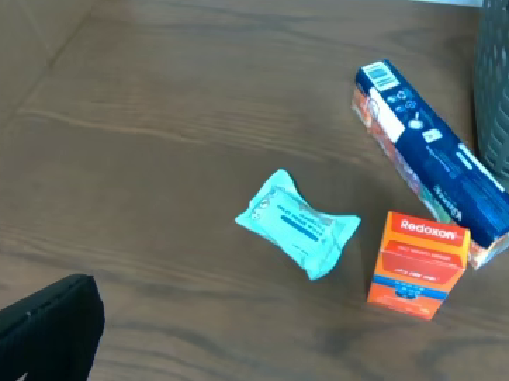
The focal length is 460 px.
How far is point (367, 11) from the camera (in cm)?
76.3
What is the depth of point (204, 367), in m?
0.45
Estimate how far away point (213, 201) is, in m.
0.56
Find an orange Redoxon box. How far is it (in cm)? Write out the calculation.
Position in the image: (423, 252)
Edge pixels: (379, 257), (461, 276)
Span in pixels = sqrt((461 - 379)**2 + (276 - 257)**2) = 84 px
True span ~ 6.7 cm
Depth = focal length * true span / span in pixels = 460 * 6.7 / 84 = 36.7 cm
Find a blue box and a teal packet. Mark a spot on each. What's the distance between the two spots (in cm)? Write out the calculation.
Blue box: pixel (464, 197), depth ~ 47.2 cm
Teal packet: pixel (311, 232), depth ~ 48.7 cm
Gap across the image ~ 16.3 cm
Depth gap = 48.7 - 47.2 = 1.5 cm
Total distance = sqrt(gap across the image**2 + depth gap**2) = sqrt(16.3**2 + 1.5**2) = 16.4 cm
